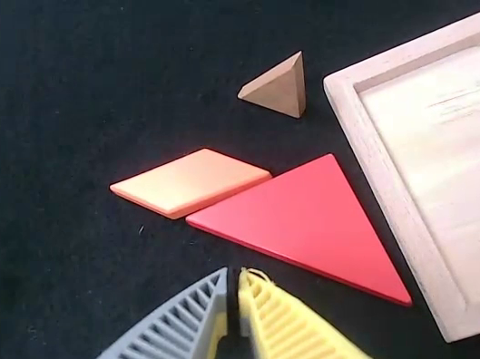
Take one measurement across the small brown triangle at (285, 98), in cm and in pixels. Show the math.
True span ≈ 2.5 cm
Opposite edges: (268, 71), (297, 118)
Span in the image = √((297 - 268)² + (118 - 71)²) = 55 px
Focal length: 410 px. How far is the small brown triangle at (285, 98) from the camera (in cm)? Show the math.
Depth = focal length × true span / span in the image = 410 × 2.5 / 55 = 18.6 cm
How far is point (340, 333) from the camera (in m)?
0.153
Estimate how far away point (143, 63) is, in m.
0.224
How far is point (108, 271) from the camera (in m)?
0.183
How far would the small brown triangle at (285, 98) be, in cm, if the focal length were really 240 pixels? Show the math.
Depth = focal length × true span / span in the image = 240 × 2.5 / 55 = 10.9 cm
